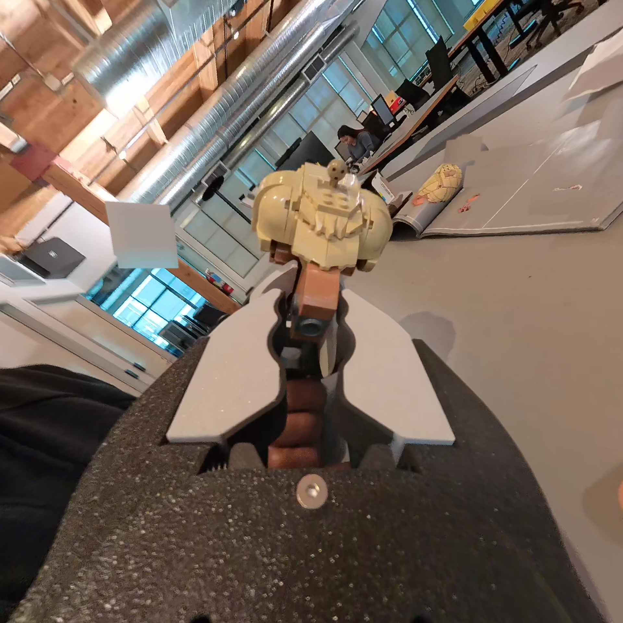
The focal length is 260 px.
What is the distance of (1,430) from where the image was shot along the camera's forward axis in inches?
8.27

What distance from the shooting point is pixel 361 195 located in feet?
0.470

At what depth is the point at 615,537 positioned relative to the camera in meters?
0.086

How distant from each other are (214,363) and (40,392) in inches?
11.53

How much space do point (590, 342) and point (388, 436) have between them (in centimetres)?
13.3

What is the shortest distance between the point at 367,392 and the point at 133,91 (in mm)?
3308

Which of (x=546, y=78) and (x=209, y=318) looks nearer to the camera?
(x=546, y=78)

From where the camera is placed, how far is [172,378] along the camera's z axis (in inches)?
3.04

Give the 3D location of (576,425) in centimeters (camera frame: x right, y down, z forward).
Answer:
(11.2, 4.8, 11.1)

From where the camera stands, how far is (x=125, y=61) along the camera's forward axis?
2.042 m

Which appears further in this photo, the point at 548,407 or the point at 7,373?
the point at 7,373

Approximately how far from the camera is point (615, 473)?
0.095 meters

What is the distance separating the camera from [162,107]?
3.518 metres

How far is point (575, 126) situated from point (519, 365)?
264 millimetres

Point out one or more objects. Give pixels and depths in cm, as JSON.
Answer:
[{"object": "person", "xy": [357, 141], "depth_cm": 355.6}, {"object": "grey socket", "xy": [311, 326], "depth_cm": 13.1}, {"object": "grey table", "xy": [489, 337], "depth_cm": 17.0}, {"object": "open booklet", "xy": [505, 202], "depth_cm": 24.7}]

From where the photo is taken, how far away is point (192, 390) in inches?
2.89

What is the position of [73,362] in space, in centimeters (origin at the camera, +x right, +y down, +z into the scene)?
(-234.3, 50.2, 257.0)

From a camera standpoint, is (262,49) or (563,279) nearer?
(563,279)
